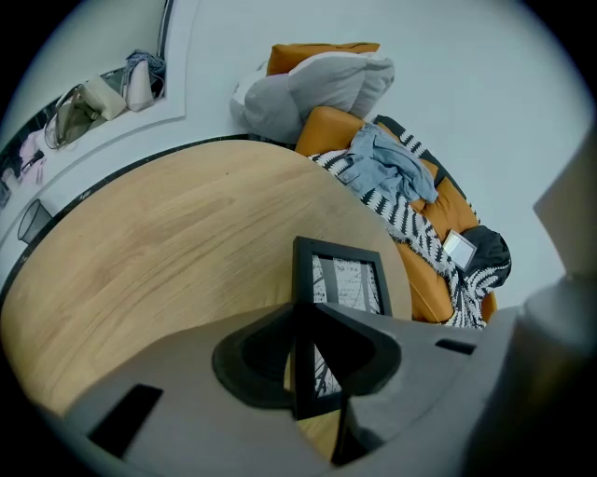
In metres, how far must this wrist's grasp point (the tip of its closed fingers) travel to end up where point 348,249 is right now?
0.063

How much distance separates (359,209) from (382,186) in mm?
383

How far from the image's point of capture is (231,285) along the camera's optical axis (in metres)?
0.129

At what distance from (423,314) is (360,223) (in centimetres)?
64.2

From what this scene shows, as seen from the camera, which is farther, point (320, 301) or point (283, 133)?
point (283, 133)

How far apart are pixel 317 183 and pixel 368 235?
5.46 inches

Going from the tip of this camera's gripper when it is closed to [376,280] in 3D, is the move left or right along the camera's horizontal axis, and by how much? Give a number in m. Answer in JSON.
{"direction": "right", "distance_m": 0.071}

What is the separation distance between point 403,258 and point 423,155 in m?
0.701

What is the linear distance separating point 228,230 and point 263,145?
211mm

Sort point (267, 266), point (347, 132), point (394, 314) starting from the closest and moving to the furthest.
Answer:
point (267, 266), point (394, 314), point (347, 132)

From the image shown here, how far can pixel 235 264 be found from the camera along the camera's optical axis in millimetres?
141

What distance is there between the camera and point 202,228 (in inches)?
5.65

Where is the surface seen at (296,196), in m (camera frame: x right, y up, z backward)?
(-0.007, 0.065, -0.223)

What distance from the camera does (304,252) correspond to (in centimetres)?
12.4

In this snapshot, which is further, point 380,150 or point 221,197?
point 380,150

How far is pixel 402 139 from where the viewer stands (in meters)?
0.658

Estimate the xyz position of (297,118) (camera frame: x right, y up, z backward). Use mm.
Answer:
(-13, 471, -471)

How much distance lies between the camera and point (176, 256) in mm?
119

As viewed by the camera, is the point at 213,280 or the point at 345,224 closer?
the point at 213,280

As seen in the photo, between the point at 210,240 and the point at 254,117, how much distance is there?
615 millimetres

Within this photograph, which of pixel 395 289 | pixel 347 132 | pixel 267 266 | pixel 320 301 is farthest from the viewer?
pixel 347 132

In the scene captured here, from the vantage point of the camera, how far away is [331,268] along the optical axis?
0.126 meters

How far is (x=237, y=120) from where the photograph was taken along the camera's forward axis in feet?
1.827

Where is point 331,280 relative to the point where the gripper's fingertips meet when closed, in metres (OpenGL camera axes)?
(0.020, 0.013, -0.012)

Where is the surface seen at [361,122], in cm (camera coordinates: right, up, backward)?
(30.7, 57.2, -56.4)

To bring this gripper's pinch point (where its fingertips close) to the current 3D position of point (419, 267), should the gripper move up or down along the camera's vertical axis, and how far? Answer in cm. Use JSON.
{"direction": "down", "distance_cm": 7.3}

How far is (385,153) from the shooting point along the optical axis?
1.733 feet
